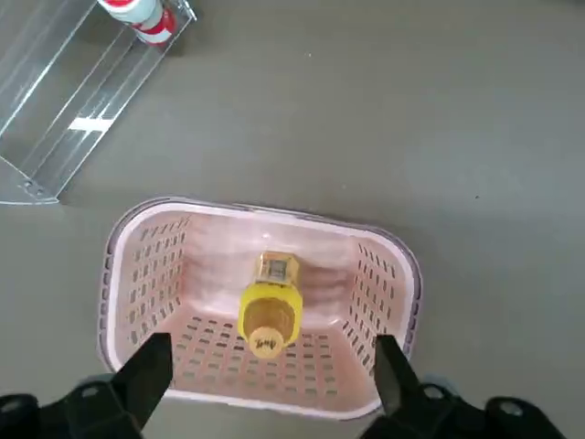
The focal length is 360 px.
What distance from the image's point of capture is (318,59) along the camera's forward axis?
471mm

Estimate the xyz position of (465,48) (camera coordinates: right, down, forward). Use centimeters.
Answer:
(23.1, -23.6, 47.2)

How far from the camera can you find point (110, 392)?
0.318ft

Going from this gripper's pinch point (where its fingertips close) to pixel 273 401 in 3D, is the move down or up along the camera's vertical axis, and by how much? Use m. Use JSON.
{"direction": "down", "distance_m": 0.129}

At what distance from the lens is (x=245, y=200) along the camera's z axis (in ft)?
1.62

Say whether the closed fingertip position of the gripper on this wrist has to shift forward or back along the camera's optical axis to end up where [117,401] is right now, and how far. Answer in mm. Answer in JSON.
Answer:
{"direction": "back", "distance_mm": 61}

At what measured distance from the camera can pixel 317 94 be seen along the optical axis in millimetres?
477

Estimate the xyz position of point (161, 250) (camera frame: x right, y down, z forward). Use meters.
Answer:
(-0.155, 0.030, 0.414)

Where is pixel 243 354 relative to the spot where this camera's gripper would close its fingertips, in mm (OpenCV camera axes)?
(-54, 109, 279)

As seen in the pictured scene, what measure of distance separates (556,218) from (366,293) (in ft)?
1.01

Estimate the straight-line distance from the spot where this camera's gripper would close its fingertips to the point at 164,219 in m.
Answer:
0.25

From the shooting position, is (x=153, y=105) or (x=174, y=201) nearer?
(x=174, y=201)

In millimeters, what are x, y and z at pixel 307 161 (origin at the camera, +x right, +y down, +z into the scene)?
(19, -87, 489)

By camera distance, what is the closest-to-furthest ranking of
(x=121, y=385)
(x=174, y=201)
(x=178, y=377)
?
(x=121, y=385), (x=174, y=201), (x=178, y=377)

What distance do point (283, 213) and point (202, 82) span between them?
9.95 inches

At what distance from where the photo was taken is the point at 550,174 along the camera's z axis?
49.6cm

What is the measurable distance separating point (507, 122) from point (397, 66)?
0.17 m

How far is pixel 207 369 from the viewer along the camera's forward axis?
0.39m

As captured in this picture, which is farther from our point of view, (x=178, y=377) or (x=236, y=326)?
(x=236, y=326)

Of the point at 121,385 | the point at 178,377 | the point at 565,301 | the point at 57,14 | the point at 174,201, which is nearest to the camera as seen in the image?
the point at 121,385

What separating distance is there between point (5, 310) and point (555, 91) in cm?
83.3

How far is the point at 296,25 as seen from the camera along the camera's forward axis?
0.47 m

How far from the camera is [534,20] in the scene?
0.47 m

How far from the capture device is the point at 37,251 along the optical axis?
49.8 centimetres

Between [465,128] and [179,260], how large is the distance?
43.0cm

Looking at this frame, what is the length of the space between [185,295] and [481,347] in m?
0.44

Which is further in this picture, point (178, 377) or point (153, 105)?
point (153, 105)
